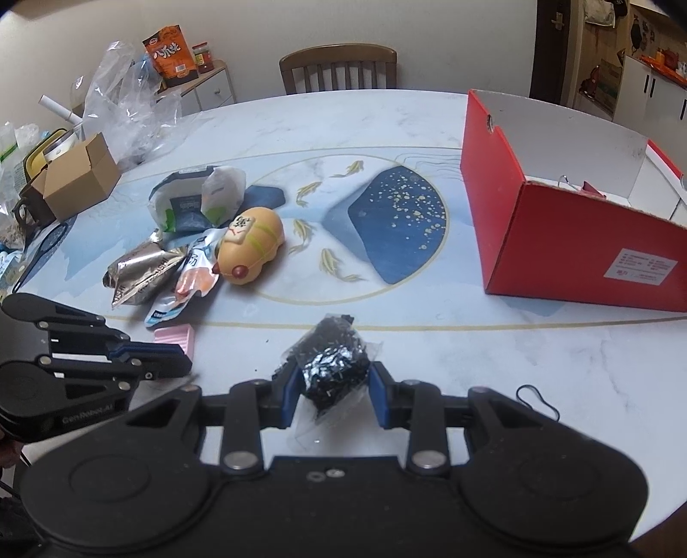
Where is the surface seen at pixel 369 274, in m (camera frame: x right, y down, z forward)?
(0.028, -0.015, 0.270)

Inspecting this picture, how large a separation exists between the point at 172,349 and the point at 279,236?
0.438 ft

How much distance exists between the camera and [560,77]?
6.218 feet

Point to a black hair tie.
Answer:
(539, 401)

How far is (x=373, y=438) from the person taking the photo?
0.187 meters

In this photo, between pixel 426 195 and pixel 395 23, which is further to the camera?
pixel 395 23

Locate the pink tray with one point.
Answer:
[176,337]

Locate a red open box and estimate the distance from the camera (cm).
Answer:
(571, 253), 18.5 cm

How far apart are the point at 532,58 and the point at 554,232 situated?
132.4cm

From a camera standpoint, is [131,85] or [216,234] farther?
[131,85]

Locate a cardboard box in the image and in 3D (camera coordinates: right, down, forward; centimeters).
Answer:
[80,174], at (-45.0, -20.8, 39.7)

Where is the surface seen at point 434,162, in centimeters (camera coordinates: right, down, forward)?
(12.7, -16.8, 37.6)

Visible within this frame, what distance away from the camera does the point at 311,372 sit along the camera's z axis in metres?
0.139

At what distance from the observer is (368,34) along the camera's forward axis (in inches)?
36.39

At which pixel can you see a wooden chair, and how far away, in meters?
[339,69], 1.056 meters

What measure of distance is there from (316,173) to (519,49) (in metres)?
1.224

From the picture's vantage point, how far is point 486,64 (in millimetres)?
938

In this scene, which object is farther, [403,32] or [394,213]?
[403,32]

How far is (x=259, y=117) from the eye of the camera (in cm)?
55.5

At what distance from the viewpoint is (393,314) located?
24.2 cm

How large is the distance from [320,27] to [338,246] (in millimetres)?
1163

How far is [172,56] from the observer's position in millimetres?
835
